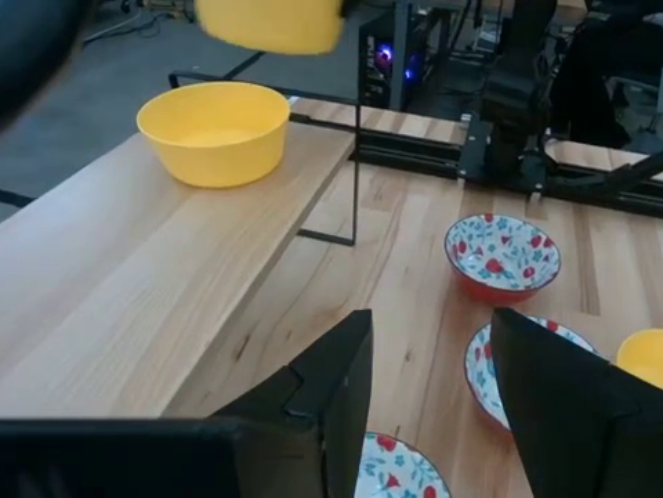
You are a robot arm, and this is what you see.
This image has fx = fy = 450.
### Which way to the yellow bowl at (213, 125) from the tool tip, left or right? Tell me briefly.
Looks like left.

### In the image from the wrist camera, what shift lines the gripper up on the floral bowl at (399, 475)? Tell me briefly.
Slide 0.7 cm left and 19.7 cm down.

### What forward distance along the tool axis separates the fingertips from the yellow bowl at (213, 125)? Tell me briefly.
Something like 32.1 cm.

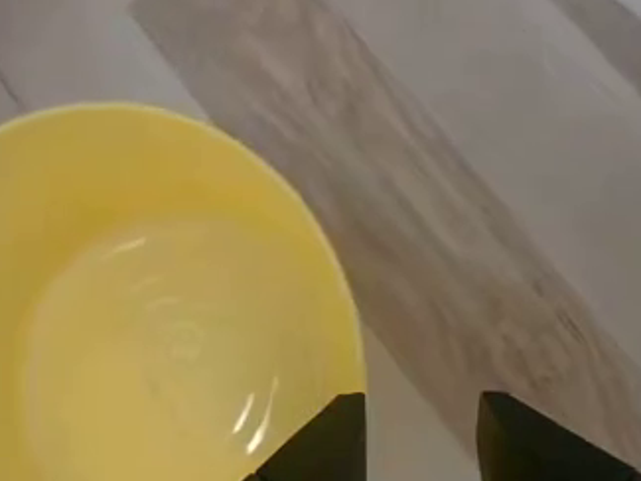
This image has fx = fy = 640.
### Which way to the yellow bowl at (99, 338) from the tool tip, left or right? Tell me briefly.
Looks like left.

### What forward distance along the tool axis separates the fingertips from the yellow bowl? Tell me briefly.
Something like 5.6 cm.

